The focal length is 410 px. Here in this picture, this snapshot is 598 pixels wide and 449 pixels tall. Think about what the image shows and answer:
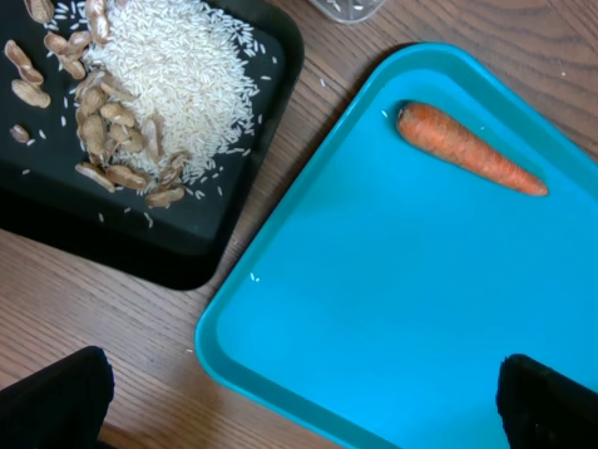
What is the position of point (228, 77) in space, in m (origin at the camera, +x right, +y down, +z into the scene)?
(-0.046, -0.097, 0.269)

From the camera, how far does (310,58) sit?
27.2 cm

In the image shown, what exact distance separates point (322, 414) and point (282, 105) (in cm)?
26.7

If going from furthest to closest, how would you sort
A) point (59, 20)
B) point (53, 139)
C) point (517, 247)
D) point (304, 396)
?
point (304, 396)
point (517, 247)
point (53, 139)
point (59, 20)

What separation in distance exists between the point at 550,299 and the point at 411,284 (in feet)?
0.409

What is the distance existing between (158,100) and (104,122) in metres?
0.039

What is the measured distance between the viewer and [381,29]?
0.882 feet

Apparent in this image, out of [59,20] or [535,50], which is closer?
[59,20]

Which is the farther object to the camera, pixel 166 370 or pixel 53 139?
pixel 166 370

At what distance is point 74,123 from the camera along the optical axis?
0.897ft

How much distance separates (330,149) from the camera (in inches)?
11.29

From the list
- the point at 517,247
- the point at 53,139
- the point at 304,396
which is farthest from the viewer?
the point at 304,396

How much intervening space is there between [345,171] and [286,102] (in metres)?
0.067

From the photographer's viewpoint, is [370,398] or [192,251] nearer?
[192,251]

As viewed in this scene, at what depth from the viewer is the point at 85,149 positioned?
0.279 metres

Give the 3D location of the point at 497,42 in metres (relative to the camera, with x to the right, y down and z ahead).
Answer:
(0.136, -0.125, 0.275)

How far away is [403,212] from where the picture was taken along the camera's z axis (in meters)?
0.309

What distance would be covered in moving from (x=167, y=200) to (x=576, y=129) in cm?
30.4

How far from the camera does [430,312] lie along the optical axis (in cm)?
33.7

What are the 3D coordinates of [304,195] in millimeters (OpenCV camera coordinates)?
(4, -22, 300)

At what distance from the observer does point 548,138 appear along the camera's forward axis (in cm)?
28.6

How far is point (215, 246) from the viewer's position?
0.303 metres

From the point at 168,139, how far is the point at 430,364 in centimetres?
28.2
